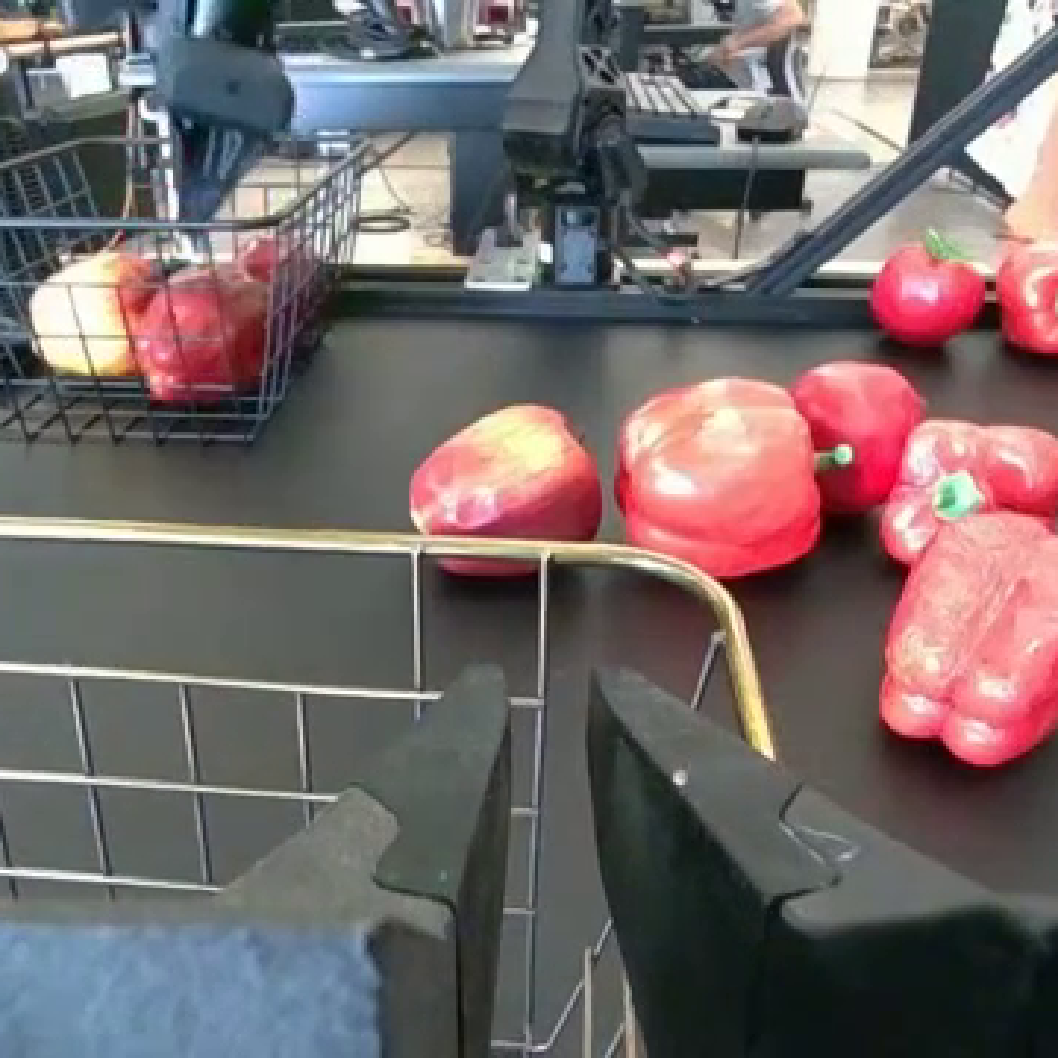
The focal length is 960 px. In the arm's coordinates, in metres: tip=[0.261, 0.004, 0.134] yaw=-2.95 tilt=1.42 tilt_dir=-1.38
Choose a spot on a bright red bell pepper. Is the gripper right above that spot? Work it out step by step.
Bright red bell pepper: pixel (856, 398)
Going straight down, the gripper lands: below the image
Gap right in the image ~ 0.152 m
Gap up in the image ~ 0.284 m
Image right, in the arm's axes = (cos(yaw), sin(yaw)) = (cos(-2.95), sin(-2.95)) = (-0.982, -0.190)
Image up, in the arm's axes = (-sin(yaw), cos(yaw)) = (0.190, -0.982)
Move = gap right * image right + gap up * image up = 0.152 * (-0.982, -0.190) + 0.284 * (0.190, -0.982) = (-0.095, -0.308) m
Target = tip + move = (0.261, 0.004) + (-0.095, -0.308) = (0.166, -0.304) m
Distance to move = sqrt((-0.095)**2 + (-0.308)**2) = 0.322 m
Lined up (within 0.02 m)? 0.322 >= 0.02, so no
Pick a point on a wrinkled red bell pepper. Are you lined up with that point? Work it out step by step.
Wrinkled red bell pepper: pixel (974, 468)
Going straight down, the gripper lands: below the image
Gap right in the image ~ 0.190 m
Gap up in the image ~ 0.253 m
Image right, in the arm's axes = (cos(yaw), sin(yaw)) = (cos(-2.95), sin(-2.95)) = (-0.982, -0.190)
Image up, in the arm's axes = (-sin(yaw), cos(yaw)) = (0.190, -0.982)
Move = gap right * image right + gap up * image up = 0.190 * (-0.982, -0.190) + 0.253 * (0.190, -0.982) = (-0.139, -0.285) m
Target = tip + move = (0.261, 0.004) + (-0.139, -0.285) = (0.122, -0.281) m
Distance to move = sqrt((-0.139)**2 + (-0.285)**2) = 0.317 m
Lined up (within 0.02 m)? 0.317 >= 0.02, so no
